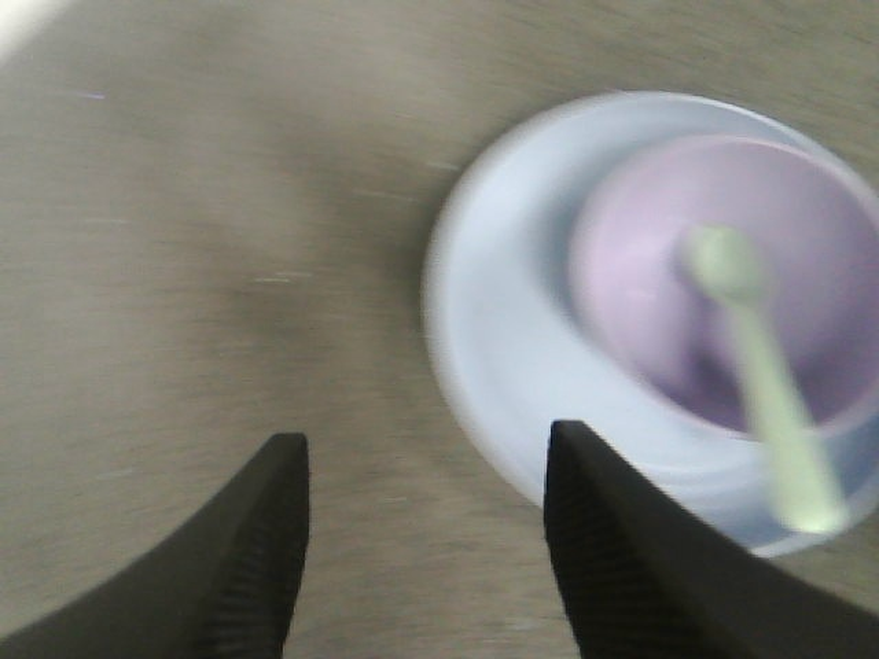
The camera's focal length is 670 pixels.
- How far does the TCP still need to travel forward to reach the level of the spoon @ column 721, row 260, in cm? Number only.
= 21.4
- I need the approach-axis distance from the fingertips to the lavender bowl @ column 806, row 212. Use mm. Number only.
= 213
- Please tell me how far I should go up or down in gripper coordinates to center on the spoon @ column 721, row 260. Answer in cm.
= 3.3 down
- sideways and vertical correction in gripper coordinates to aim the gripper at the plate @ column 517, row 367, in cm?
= 4.9 right, 8.1 down
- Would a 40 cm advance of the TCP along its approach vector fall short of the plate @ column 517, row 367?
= No.
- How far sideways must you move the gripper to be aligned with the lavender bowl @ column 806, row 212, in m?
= 0.186 right
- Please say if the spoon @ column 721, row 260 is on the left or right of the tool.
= right
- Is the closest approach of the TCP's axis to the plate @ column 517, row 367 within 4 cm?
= No.
